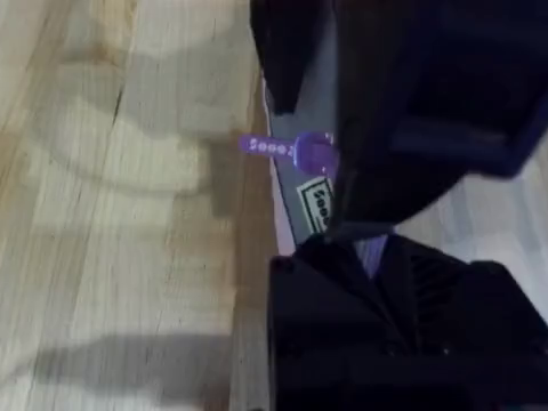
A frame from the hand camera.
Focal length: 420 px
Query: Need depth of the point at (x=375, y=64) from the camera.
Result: 7.5 centimeters
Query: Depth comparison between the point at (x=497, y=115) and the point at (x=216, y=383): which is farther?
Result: the point at (x=216, y=383)
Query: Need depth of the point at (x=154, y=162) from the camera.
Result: 27.4 centimeters
